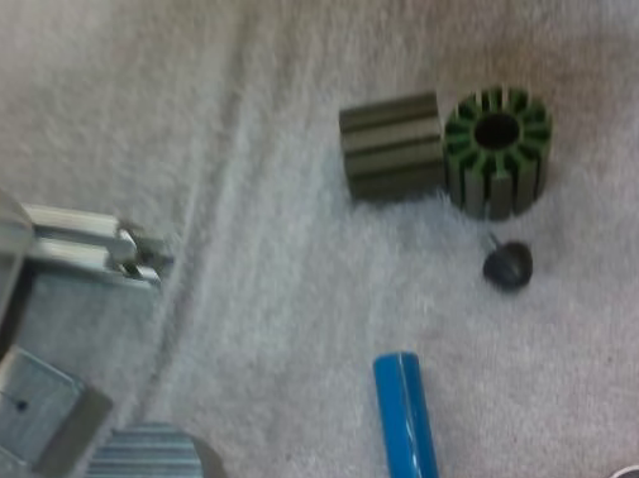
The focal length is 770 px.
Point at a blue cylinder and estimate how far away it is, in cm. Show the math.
Pixel: (409, 438)
Edges: (385, 442), (432, 434)
Size in the image = sqrt((432 - 385)^2 + (442 - 434)^2) = 48 px
True size: about 1.8 cm
Distance from the camera = focal length * true size / size in the image = 770 * 1.8 / 48 = 28.9 cm
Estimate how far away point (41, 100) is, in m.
0.407
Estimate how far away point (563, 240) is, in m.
0.317
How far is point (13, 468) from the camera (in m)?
0.339
